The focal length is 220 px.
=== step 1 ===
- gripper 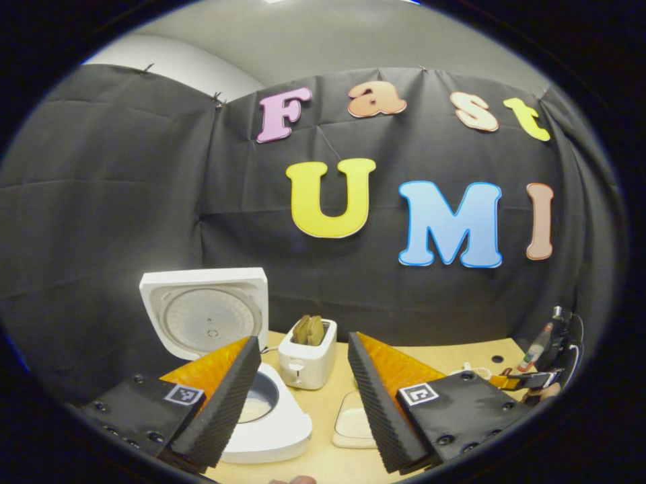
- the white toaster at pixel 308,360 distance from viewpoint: 50 cm.
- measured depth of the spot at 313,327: 57 cm.
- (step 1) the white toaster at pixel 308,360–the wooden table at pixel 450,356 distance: 57 cm.
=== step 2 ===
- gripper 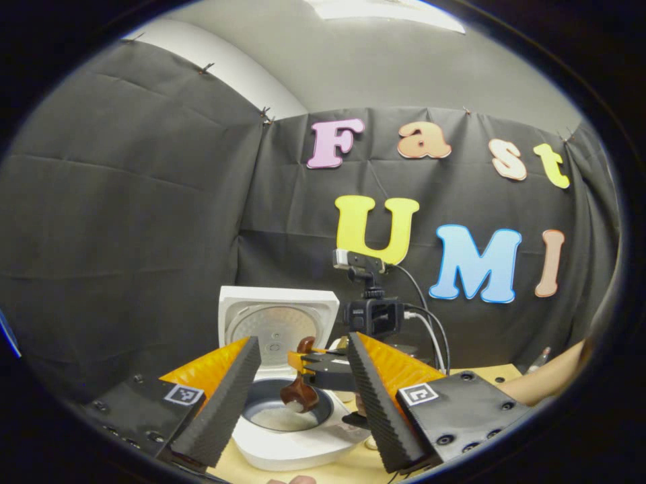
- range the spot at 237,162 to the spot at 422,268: 108 cm.
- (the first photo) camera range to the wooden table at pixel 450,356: 62 cm.
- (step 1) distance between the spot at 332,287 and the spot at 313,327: 27 cm.
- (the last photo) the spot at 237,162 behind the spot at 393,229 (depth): 19 cm.
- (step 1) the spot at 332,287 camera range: 82 cm.
